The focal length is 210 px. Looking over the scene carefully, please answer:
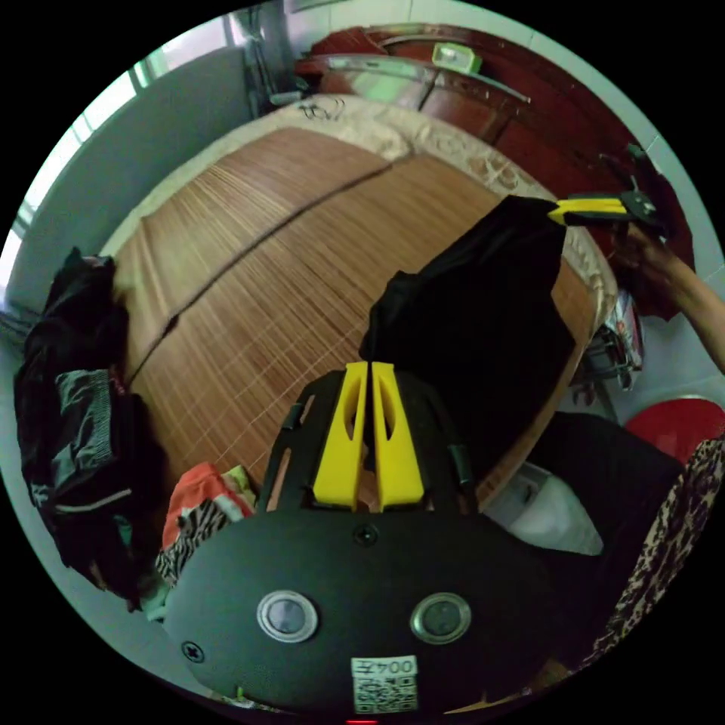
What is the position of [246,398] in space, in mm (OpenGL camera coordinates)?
(-222, -55, -360)

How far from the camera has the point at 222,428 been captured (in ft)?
1.145

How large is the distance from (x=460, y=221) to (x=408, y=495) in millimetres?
614

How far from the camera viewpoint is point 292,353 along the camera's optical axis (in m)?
0.376

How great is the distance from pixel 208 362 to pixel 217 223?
39.5cm

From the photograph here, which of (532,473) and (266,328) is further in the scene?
(532,473)

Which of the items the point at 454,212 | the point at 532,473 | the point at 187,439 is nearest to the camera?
the point at 187,439

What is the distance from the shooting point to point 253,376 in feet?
1.203

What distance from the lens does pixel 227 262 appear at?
394 millimetres

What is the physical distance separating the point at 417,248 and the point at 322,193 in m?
0.291

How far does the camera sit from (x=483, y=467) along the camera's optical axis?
35.3cm

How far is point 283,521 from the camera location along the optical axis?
0.047 meters

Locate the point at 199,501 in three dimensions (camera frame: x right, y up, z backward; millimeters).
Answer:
(-292, -235, -260)

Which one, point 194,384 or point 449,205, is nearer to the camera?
point 194,384

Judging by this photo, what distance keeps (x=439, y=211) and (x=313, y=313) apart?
42.5cm

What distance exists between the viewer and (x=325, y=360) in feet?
1.236

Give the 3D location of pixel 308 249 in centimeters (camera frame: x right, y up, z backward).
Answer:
(-12.2, 25.7, -40.8)

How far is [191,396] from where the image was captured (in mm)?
353

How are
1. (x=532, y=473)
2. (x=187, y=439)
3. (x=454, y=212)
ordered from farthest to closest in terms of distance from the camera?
(x=532, y=473) → (x=454, y=212) → (x=187, y=439)

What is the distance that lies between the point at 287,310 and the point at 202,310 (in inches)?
8.32

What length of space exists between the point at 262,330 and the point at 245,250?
21.4 centimetres

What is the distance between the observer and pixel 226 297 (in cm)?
38.5
